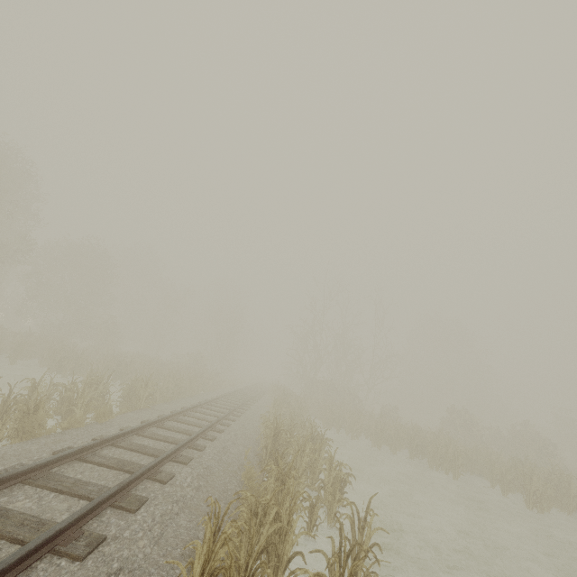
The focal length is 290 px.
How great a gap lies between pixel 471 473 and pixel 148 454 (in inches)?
715

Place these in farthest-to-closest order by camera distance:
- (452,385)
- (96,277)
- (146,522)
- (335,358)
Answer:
1. (452,385)
2. (335,358)
3. (96,277)
4. (146,522)

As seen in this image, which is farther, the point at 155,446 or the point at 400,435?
the point at 400,435

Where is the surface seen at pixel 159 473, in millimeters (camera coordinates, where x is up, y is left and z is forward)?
(-3936, 2748, 6129)

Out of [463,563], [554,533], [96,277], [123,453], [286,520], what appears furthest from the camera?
[96,277]

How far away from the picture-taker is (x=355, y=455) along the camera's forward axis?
15.8 m

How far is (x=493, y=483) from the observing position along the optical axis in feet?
48.2

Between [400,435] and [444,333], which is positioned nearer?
[400,435]

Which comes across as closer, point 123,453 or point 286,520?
point 286,520

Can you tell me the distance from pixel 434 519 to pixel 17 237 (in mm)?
29440

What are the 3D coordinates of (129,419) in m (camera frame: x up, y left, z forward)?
(-4.64, 5.62, 10.20)

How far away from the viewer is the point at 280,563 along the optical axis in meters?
4.70

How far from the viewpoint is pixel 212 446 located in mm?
8852

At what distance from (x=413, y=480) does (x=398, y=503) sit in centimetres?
383

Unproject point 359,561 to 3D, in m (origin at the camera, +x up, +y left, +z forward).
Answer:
(-3.12, -0.81, 3.30)

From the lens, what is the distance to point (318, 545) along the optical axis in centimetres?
693

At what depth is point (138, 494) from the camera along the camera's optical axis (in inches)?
207

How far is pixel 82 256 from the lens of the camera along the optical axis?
29141mm

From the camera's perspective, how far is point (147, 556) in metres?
4.03
